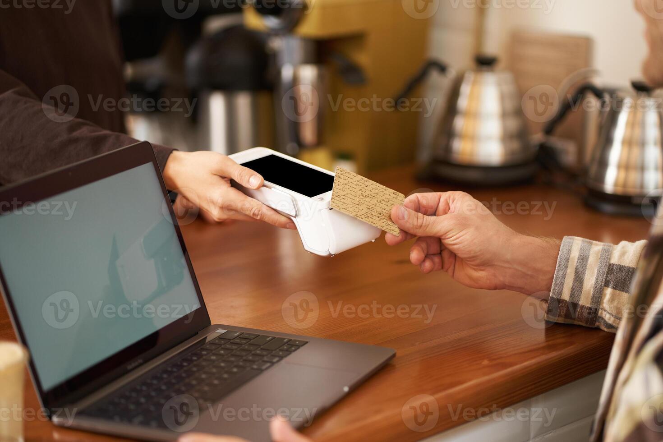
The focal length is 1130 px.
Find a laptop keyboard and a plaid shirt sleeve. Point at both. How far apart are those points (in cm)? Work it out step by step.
Laptop keyboard: at (194, 378), depth ≈ 111.5 cm
Plaid shirt sleeve: at (592, 283), depth ≈ 128.6 cm
Offset in the image plane ≈ 44.0 cm
Depth offset = 128.6 − 111.5 = 17.1 cm
Distance = √(offset in the image plane² + depth offset²) = √(44.0² + 17.1²) = 47.2 cm
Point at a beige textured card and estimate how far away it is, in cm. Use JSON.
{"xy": [365, 199], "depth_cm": 126.5}
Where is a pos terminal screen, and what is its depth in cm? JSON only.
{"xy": [292, 175], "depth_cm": 132.5}
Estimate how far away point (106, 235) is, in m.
1.132
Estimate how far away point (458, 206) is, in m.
1.313
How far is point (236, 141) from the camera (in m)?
2.285
